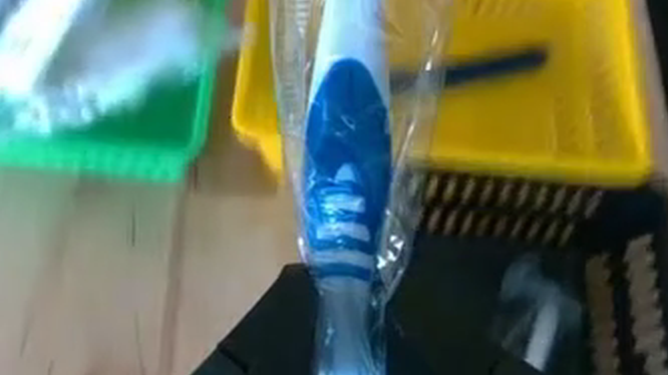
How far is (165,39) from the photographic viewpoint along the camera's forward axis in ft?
0.789

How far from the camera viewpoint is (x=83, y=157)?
0.789ft

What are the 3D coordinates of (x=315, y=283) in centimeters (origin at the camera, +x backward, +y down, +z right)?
(-9.5, 1.4, -0.3)

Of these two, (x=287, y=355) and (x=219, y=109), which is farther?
(x=219, y=109)

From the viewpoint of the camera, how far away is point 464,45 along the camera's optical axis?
32.7cm

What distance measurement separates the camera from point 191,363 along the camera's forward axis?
10.04 inches

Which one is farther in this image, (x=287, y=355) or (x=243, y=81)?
(x=243, y=81)

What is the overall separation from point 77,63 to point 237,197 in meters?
0.089

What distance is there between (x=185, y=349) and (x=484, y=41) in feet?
0.670

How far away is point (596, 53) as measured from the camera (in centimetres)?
29.2

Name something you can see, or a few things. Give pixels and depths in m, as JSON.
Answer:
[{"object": "blue-and-white handle", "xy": [342, 131], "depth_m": 0.090}]

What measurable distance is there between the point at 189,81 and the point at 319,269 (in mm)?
167

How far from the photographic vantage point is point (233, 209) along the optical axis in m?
0.282

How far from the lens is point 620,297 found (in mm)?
256

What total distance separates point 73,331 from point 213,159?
9.5 centimetres

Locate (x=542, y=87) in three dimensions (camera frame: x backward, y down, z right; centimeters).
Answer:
(-32.2, -4.8, 10.0)

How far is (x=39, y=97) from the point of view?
9.01 inches
